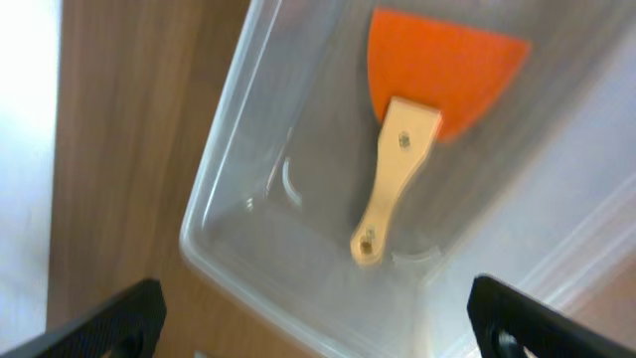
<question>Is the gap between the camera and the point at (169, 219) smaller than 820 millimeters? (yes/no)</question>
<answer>Yes.</answer>
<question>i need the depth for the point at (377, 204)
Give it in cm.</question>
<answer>Approx. 24.2 centimeters.</answer>
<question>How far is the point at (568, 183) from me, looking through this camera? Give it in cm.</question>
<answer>Approx. 21.3 centimeters.</answer>
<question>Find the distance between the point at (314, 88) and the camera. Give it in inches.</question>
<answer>Approx. 9.7 inches.</answer>
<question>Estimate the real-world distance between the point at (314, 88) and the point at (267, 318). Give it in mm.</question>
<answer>Approx. 166 millimeters.</answer>
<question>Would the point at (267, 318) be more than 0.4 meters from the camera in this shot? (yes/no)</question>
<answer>No.</answer>
